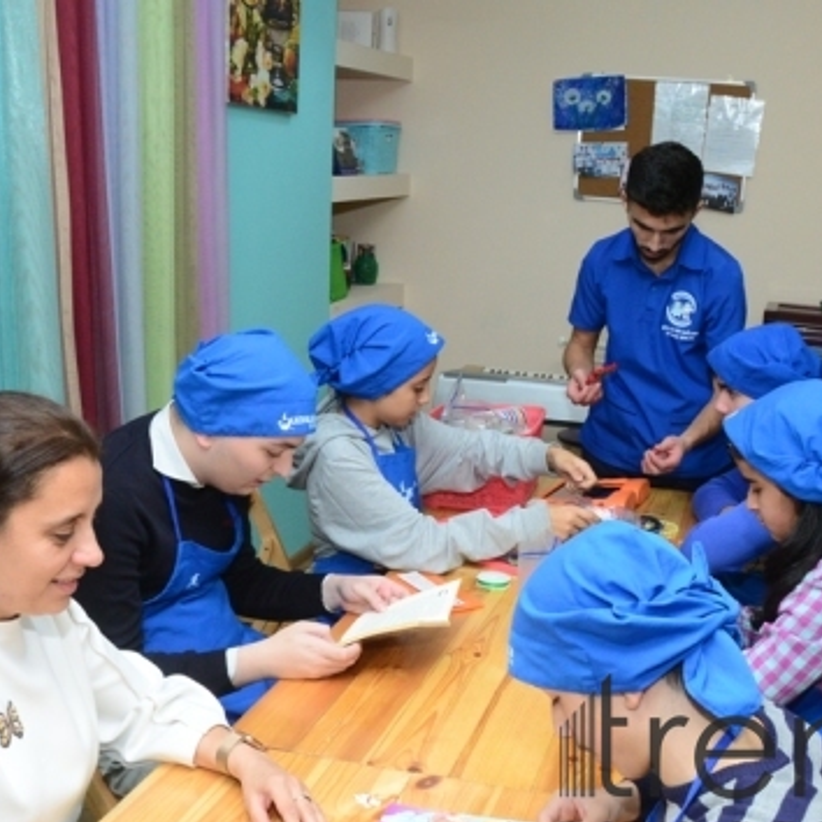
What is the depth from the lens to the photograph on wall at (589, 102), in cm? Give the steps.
Edge pixels: (552, 102), (626, 102)
True span across the line of sight ≈ 30.1 cm
Span in the image = 626 − 552 = 74 px
Focal length ≈ 1210 px
Distance = focal length × true span ÷ span in the image = 1210 × 30.1 ÷ 74 = 492.2 cm
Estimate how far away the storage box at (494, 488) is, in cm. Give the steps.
Edge pixels: (423, 496), (534, 495)
True span across the line of sight ≈ 25.7 cm
Span in the image = √((534 − 423)² + (496 − 495)²) = 111 px
Distance = focal length × true span ÷ span in the image = 1210 × 25.7 ÷ 111 = 280.2 cm
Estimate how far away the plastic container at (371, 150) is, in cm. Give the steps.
Edge pixels: (334, 145), (399, 145)
True span across the line of sight ≈ 26.7 cm
Span in the image = 399 − 334 = 65 px
Distance = focal length × true span ÷ span in the image = 1210 × 26.7 ÷ 65 = 497.0 cm
